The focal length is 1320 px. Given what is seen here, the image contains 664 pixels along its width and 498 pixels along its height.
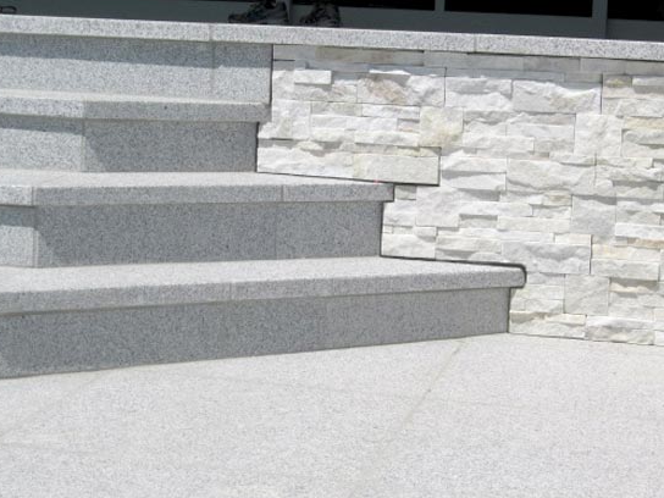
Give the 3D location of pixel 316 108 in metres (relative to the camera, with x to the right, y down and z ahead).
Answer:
(-0.07, -0.64, 5.93)

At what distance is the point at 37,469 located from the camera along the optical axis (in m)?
3.93

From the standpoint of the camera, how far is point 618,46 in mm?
5554

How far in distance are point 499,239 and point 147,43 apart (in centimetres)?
187

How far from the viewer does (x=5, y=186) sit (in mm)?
5106

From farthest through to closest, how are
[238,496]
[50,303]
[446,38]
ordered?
[446,38] → [50,303] → [238,496]

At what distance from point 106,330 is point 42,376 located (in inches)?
11.7

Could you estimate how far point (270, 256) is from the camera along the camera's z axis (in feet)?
18.8

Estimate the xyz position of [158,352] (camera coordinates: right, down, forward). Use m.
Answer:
(-0.68, 0.41, 5.19)

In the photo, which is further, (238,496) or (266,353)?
(266,353)

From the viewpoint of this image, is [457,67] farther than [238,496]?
Yes

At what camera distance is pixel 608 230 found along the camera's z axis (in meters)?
5.72

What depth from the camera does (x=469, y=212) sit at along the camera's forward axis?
19.2 feet

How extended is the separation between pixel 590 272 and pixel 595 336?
0.29m

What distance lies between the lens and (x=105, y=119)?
5.65 m

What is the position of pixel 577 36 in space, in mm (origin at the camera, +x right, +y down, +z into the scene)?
(1694, -1467, 9043)

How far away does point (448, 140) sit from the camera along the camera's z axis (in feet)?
19.1

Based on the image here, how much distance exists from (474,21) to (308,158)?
357 cm

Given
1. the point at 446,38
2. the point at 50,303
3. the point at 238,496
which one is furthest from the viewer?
the point at 446,38

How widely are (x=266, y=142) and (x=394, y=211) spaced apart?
0.67 meters

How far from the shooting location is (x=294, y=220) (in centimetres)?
574

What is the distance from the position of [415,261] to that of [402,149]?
0.51m

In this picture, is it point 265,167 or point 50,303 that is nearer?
point 50,303
